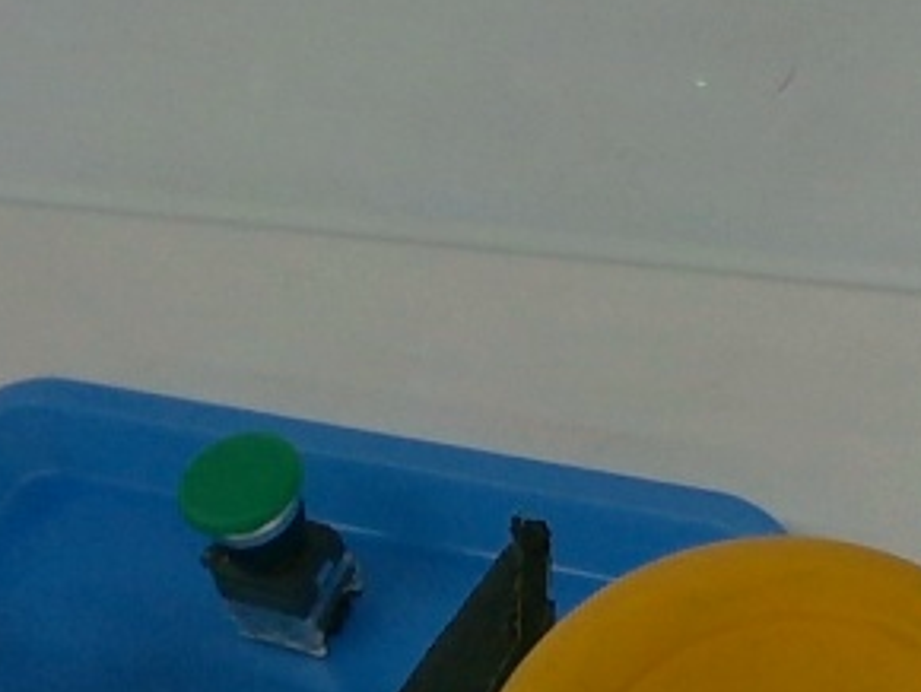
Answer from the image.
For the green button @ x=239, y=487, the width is 3.6 centimetres.
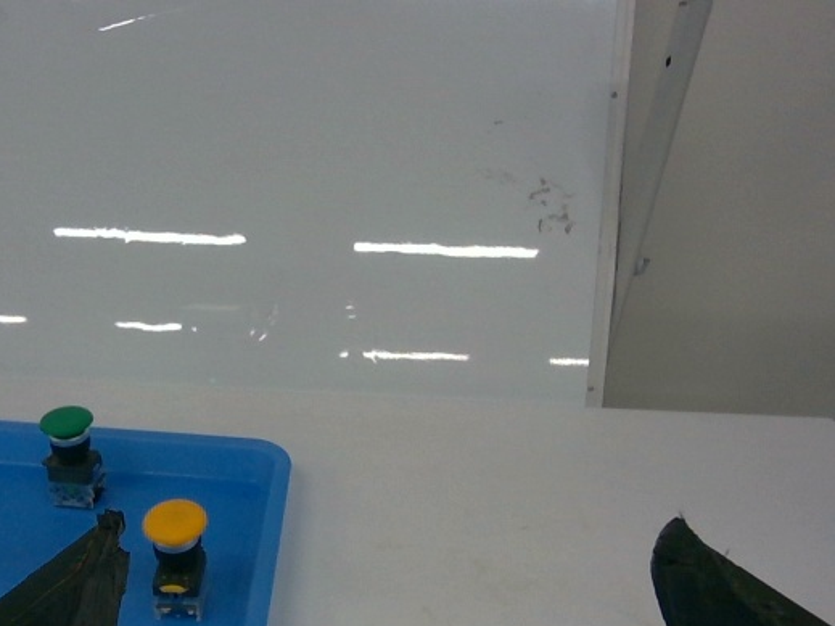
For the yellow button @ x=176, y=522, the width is 3.7 centimetres.
